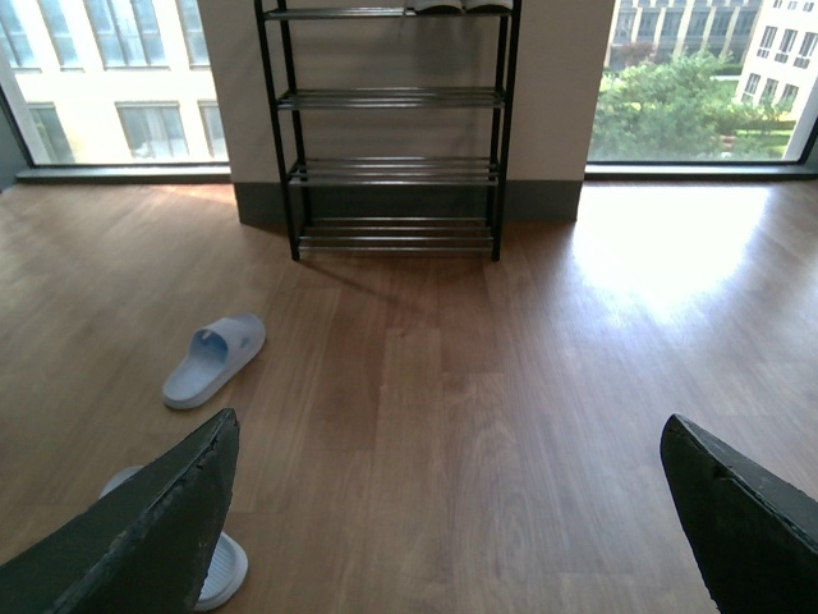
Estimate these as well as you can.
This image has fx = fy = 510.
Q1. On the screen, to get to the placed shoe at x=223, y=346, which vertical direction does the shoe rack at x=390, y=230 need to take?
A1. Down

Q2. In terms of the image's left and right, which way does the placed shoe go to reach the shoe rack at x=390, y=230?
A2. Right

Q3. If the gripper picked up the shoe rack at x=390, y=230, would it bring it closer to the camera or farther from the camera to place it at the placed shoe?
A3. Closer

